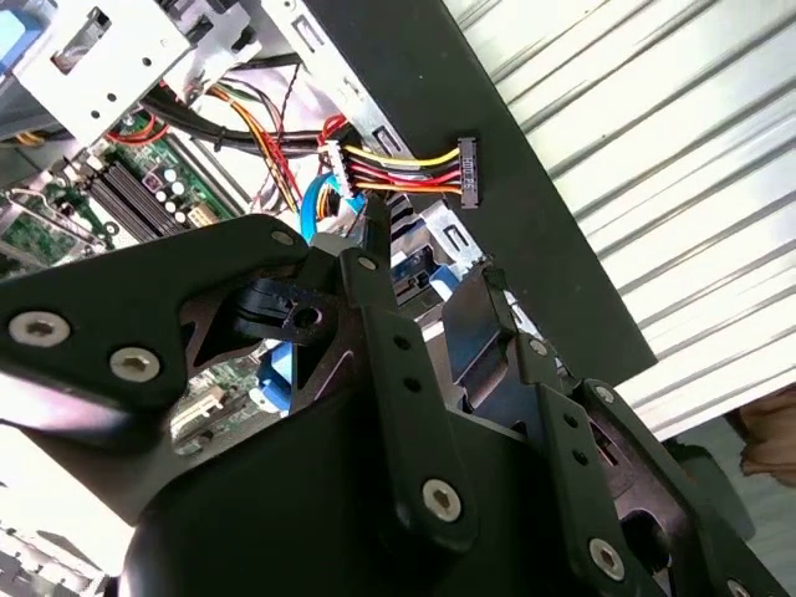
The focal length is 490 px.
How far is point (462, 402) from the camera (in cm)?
12.7
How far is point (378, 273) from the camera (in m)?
0.11
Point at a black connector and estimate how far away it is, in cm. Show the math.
Pixel: (468, 161)
Opposite edges: (466, 137), (471, 208)
Span in pixels = sqrt((471 - 466)^2 + (208 - 137)^2) = 71 px
Physical span: about 2.4 cm
Distance from the camera = focal length * physical span / span in pixels = 490 * 2.4 / 71 = 16.6 cm
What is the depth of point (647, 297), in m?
0.40
